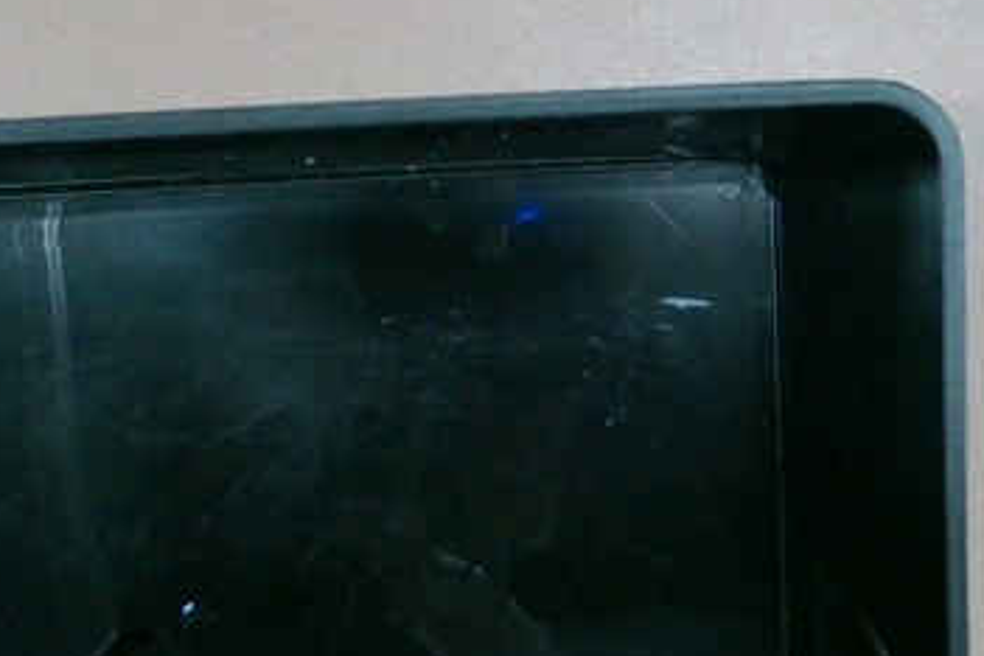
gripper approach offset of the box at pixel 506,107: 0.8 cm.
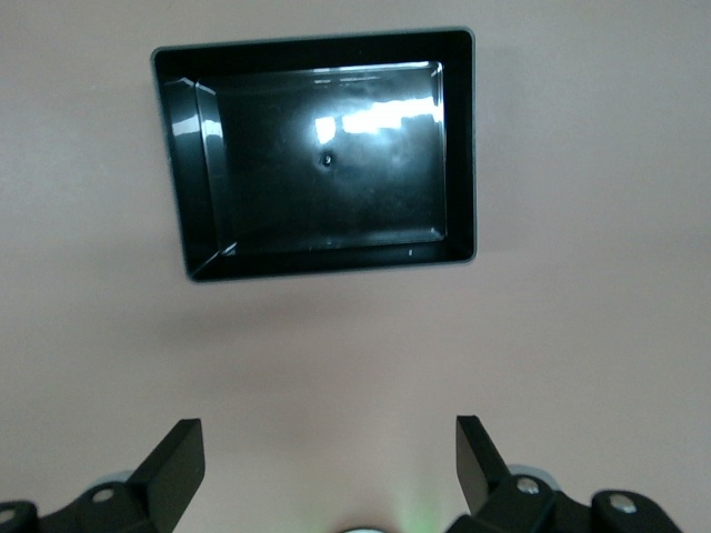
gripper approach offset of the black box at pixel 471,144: 31.9 cm.
